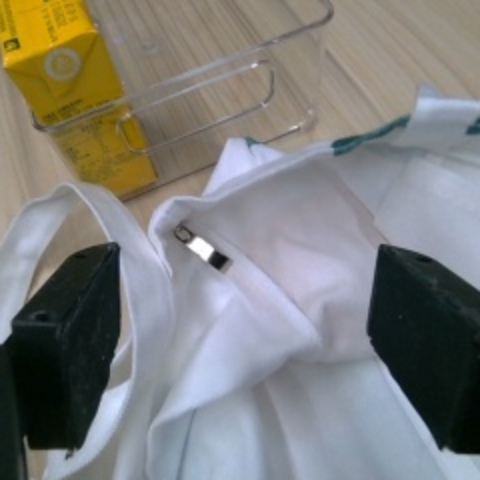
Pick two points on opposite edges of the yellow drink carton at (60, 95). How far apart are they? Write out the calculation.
Real size ≈ 4.0 cm
Endpoints: (30, 109), (115, 73)
Size in the image = √((115 − 30)² + (109 − 73)²) = 92 px
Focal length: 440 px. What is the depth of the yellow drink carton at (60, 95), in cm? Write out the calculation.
Depth = focal length × real size ÷ size in the image = 440 × 4.0 ÷ 92 = 19.1 cm
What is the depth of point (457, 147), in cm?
18.6
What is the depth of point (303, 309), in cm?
19.1
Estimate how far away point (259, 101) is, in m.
0.295
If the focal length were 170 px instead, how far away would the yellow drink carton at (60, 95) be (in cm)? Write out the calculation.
Depth = focal length × real size ÷ size in the image = 170 × 4.0 ÷ 92 = 7.4 cm
